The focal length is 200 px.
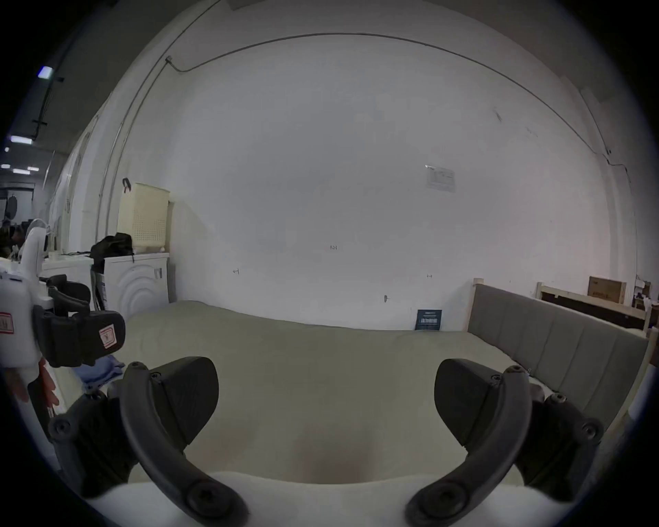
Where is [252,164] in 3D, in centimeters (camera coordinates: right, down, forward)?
(-51.4, -66.5, 113.3)

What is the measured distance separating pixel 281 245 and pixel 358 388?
2.885 ft

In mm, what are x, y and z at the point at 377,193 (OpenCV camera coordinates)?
(283, -419, 1089)

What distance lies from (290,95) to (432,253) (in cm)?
149.8

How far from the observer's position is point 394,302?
3.662 ft

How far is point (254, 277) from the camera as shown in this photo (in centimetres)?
117.5

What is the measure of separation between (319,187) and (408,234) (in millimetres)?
603

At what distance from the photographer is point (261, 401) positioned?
435mm

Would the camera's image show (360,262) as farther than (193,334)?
Yes

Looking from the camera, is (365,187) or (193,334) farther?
(365,187)

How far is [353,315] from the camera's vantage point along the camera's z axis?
3.733 feet

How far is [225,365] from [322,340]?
1.529ft

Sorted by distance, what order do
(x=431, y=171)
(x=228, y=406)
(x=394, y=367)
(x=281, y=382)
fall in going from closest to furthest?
(x=228, y=406) < (x=281, y=382) < (x=394, y=367) < (x=431, y=171)

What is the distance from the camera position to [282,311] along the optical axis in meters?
1.17

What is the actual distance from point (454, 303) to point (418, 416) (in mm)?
899

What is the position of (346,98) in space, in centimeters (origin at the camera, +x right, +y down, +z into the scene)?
(12.1, -116.8, 105.2)

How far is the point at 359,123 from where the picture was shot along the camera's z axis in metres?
1.06

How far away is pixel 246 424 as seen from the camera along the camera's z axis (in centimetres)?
34.2

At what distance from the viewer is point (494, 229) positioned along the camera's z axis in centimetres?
102.8

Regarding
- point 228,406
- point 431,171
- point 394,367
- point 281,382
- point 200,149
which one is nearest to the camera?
point 228,406

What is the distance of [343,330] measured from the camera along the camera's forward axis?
3.432ft

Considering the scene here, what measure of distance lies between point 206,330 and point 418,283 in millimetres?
1195

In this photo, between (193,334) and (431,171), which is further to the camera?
(431,171)
